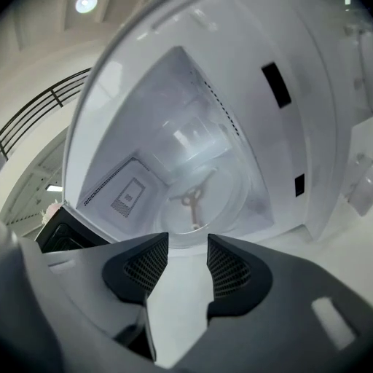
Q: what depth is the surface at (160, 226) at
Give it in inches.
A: Looks like 10.7 in.
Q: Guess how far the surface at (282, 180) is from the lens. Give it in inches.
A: The depth is 2.6 in.
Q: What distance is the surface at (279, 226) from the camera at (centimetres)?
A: 10.3 cm, roughly.
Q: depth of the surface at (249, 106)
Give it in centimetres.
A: Depth: 4.3 cm.
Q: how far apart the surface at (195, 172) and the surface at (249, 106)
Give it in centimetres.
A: 30.4 cm or so.
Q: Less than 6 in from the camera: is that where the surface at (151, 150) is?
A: No.
